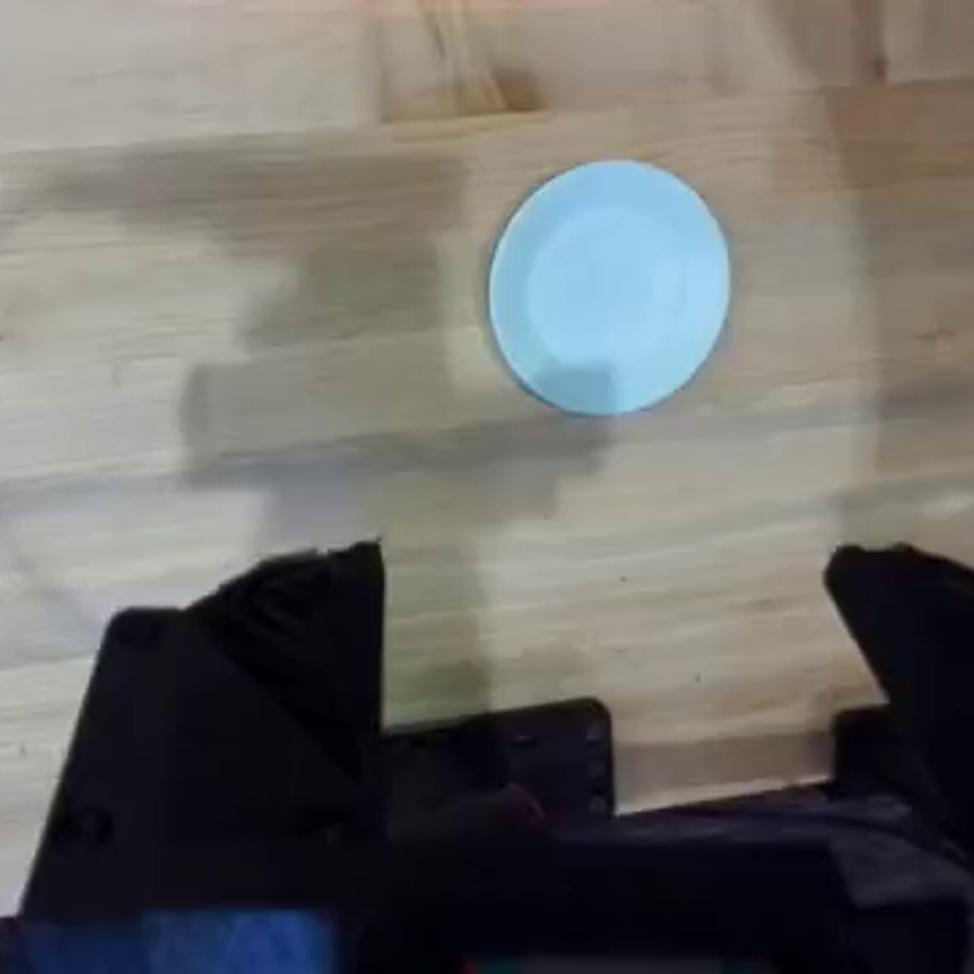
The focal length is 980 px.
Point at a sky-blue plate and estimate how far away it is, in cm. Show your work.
Position in the image: (612, 285)
Opposite edges: (607, 160), (607, 415)
Span in the image = 415 - 160 = 255 px
True span ≈ 11.6 cm
Distance = focal length · true span / span in the image = 980 · 11.6 / 255 = 44.6 cm
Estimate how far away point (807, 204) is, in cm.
46.6
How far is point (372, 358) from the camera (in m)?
0.457
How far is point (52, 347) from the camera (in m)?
0.437
